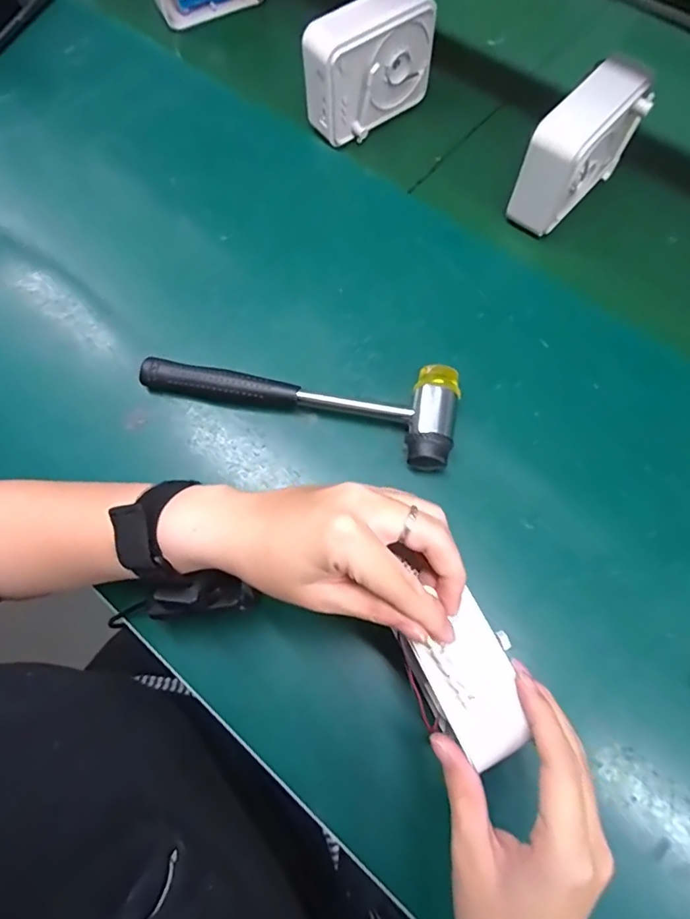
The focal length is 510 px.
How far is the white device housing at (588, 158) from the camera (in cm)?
45.3
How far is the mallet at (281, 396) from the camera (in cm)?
40.9
